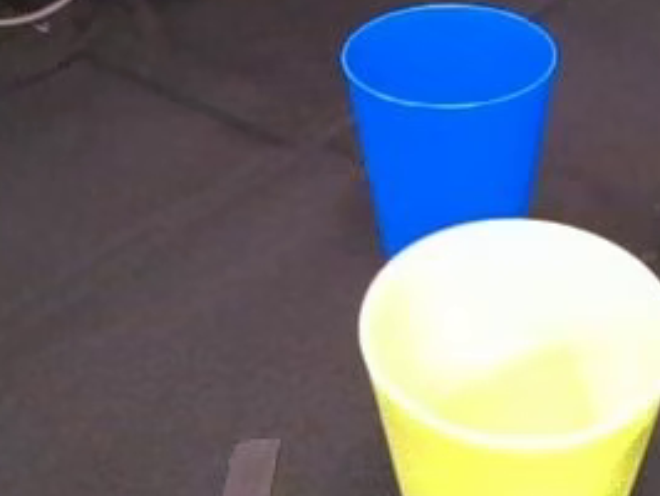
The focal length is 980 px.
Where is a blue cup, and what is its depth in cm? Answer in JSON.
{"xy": [445, 115], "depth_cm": 26.5}
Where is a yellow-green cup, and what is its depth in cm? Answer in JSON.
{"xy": [517, 415], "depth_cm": 23.7}
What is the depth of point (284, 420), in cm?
28.0
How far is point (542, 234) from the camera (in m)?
0.219
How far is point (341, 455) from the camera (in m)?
0.270
